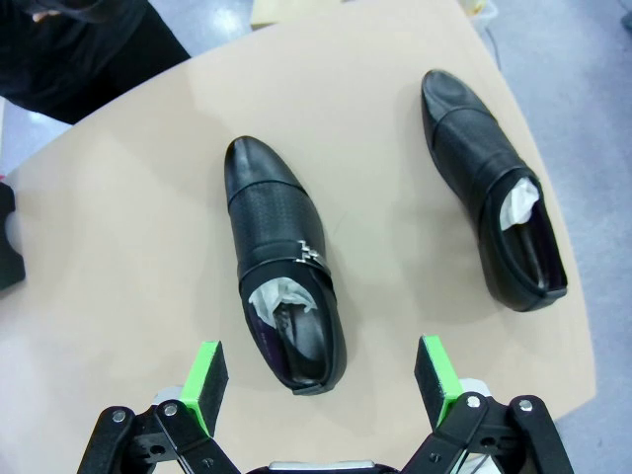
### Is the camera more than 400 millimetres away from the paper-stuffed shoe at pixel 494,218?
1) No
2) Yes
1

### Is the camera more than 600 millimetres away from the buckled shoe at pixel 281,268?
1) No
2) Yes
1

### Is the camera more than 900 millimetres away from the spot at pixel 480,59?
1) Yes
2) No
2

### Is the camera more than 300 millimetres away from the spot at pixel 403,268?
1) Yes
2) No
1

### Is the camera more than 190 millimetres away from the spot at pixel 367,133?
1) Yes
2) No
1

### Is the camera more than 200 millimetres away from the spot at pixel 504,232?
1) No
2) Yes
2

